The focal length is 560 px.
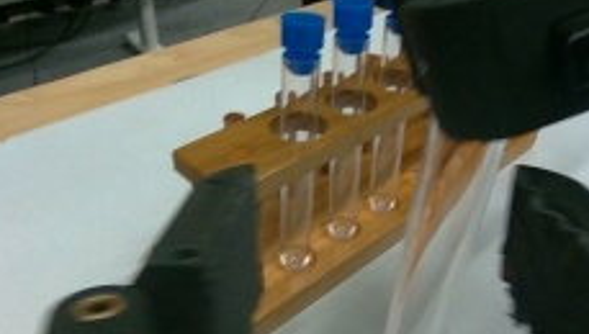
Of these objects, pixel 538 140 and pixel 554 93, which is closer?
pixel 554 93

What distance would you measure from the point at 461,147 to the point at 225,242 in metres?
0.041

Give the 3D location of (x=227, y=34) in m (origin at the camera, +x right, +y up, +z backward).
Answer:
(-0.063, 0.127, -0.547)

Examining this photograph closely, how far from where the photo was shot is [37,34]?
77.59 inches

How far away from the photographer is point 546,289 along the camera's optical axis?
8.1 centimetres

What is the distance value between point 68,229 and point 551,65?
0.885 ft

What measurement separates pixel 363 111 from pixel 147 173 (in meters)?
0.156

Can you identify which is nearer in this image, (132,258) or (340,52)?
(340,52)

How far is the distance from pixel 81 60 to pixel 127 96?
1.522 m

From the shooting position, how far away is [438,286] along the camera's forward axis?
11.2 centimetres

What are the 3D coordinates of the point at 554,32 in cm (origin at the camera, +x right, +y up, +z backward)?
(3.6, 1.9, -7.5)

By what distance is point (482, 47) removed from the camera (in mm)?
77

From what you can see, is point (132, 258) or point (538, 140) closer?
point (132, 258)

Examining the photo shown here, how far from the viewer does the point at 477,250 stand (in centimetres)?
28.3

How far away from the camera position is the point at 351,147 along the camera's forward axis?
21.9 centimetres

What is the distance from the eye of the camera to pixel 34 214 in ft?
0.998

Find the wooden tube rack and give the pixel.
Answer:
(327, 201)

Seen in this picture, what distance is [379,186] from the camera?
0.284 meters
